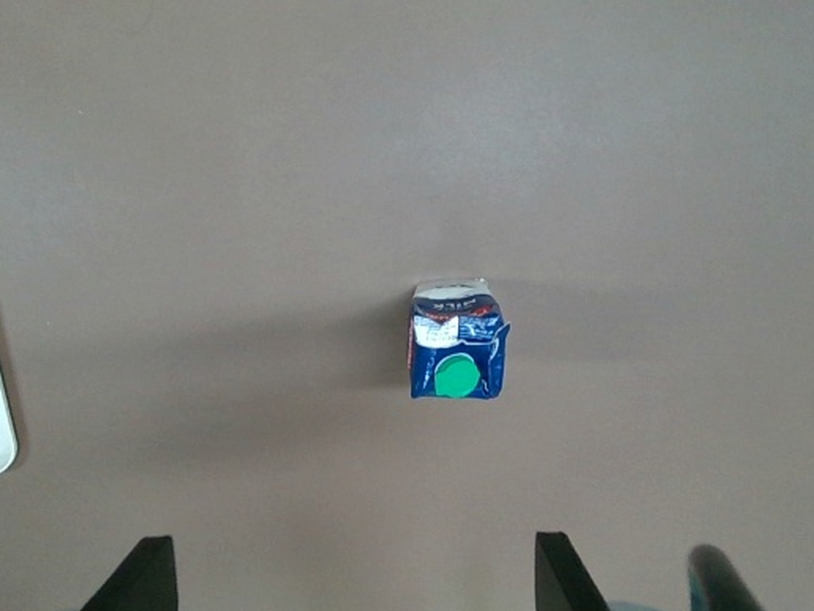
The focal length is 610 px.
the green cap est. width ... 3.3 cm.
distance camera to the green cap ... 44.8 cm.
